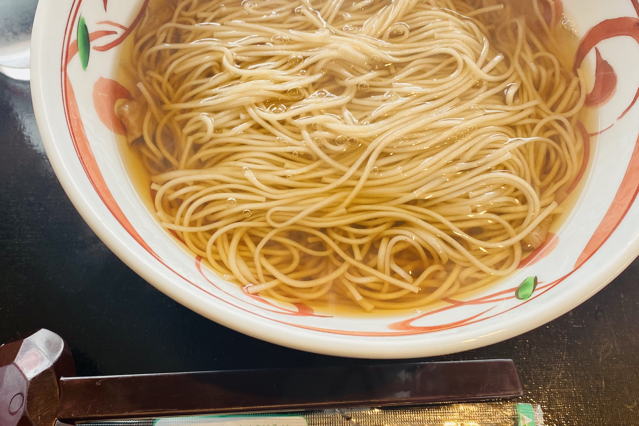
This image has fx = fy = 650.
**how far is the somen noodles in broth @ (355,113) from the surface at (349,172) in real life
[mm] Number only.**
32

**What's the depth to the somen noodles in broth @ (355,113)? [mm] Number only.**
292

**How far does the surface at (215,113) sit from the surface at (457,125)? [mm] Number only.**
107

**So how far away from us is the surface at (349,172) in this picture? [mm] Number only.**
275

